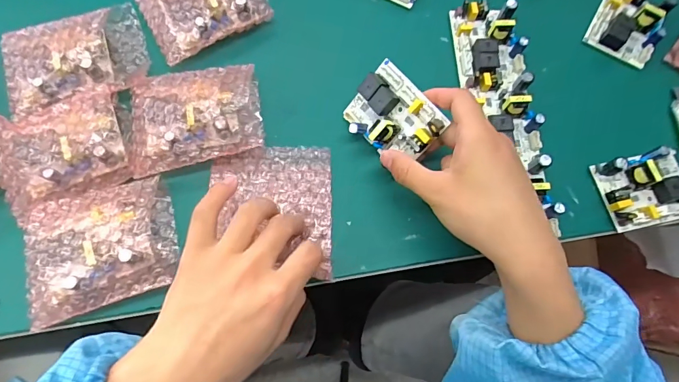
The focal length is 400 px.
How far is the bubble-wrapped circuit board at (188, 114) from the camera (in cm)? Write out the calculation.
Edges: (130, 132), (260, 110)
Actual size ≈ 11.3 cm
Size in pixels = sqrt((260 - 130)^2 + (132 - 110)^2) = 132 px
Depth = focal length * actual size / size in pixels = 400 * 11.3 / 132 = 34.2 cm
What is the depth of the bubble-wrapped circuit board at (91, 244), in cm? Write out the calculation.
Edges: (26, 270), (177, 233)
Actual size ≈ 12.0 cm
Size in pixels = sqrt((177 - 26)^2 + (270 - 233)^2) = 155 px
Depth = focal length * actual size / size in pixels = 400 * 12.0 / 155 = 31.0 cm
